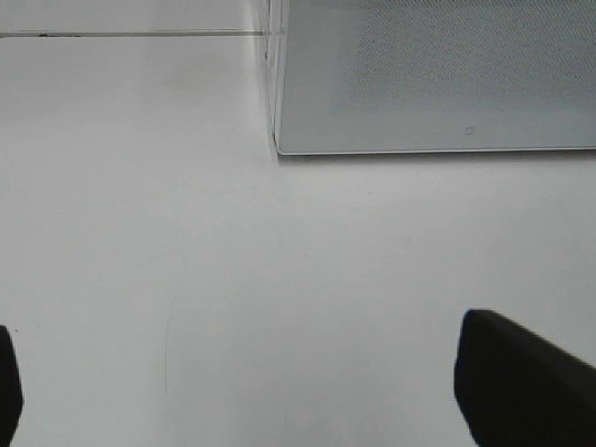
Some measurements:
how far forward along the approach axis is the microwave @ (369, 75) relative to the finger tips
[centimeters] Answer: 38
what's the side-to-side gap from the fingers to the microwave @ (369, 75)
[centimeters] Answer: right: 12
